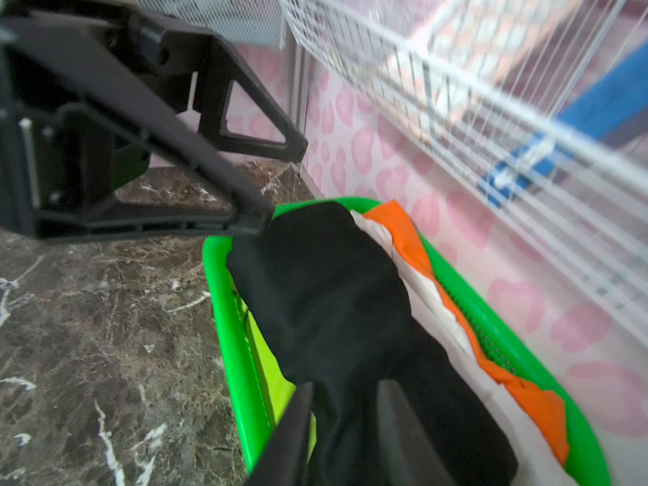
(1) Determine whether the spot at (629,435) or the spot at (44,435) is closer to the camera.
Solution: The spot at (629,435) sits closer.
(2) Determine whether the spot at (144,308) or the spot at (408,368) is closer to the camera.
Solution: The spot at (408,368) sits closer.
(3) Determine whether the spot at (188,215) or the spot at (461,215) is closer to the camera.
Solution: The spot at (188,215) sits closer.
